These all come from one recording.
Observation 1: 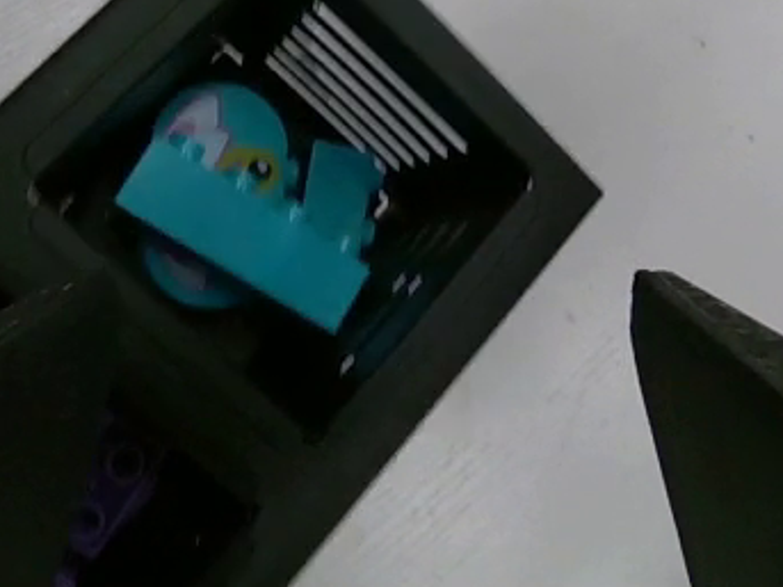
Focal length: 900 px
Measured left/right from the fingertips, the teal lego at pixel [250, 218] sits 3 centimetres left.
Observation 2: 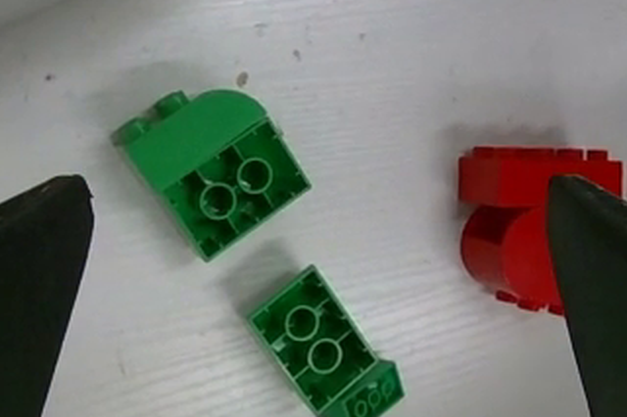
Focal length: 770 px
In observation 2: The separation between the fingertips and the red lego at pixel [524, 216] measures 18 centimetres.
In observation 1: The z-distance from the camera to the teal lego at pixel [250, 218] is 22 centimetres.
